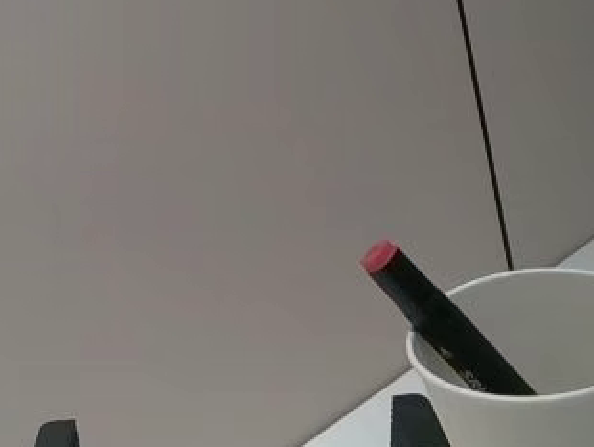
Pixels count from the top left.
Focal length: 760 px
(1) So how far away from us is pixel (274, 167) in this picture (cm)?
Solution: It's roughly 41.2cm from the lens.
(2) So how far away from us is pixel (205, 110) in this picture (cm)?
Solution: It's roughly 38.1cm from the lens.
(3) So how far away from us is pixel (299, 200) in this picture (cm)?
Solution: It's roughly 42.7cm from the lens.
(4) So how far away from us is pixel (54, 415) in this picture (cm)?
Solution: It's roughly 35.7cm from the lens.
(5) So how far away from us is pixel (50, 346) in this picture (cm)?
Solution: It's roughly 35.1cm from the lens.
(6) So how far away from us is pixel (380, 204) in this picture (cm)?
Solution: It's roughly 46.4cm from the lens.
